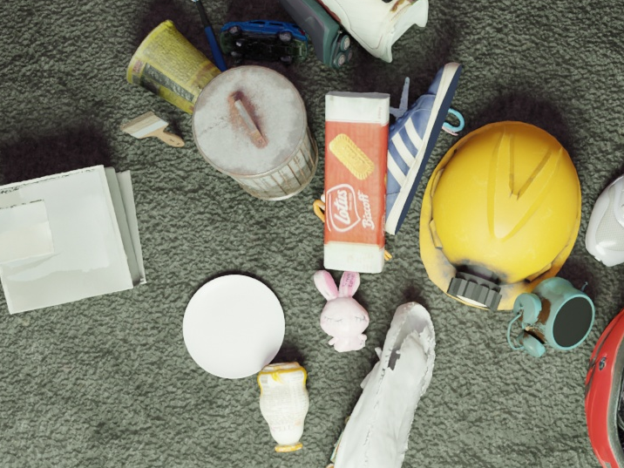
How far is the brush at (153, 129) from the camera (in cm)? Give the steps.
Edges: (120, 127), (184, 141)
Actual size across the view ≈ 8.4 cm
Size in the image = √((184 − 120)² + (141 − 127)²) = 66 px
Focal length ≈ 800 px
Distance = focal length × actual size ÷ size in the image = 800 × 8.4 ÷ 66 = 101.8 cm
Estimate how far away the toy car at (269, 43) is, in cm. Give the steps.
Edges: (219, 42), (309, 43)
Actual size across the view ≈ 12.2 cm
Size in the image = √((309 − 219)² + (43 − 42)²) = 90 px
Distance = focal length × actual size ÷ size in the image = 800 × 12.2 ÷ 90 = 108.4 cm
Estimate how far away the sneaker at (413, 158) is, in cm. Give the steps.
Edges: (408, 77), (398, 230)
Actual size across the view ≈ 19.7 cm
Size in the image = √((408 − 398)² + (230 − 77)²) = 153 px
Distance = focal length × actual size ÷ size in the image = 800 × 19.7 ÷ 153 = 103.0 cm
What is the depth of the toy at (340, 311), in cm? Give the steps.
Edges: (326, 270), (339, 352)
Actual size across the view ≈ 10.7 cm
Size in the image = √((339 − 326)² + (352 − 270)²) = 83 px
Distance = focal length × actual size ÷ size in the image = 800 × 10.7 ÷ 83 = 103.1 cm
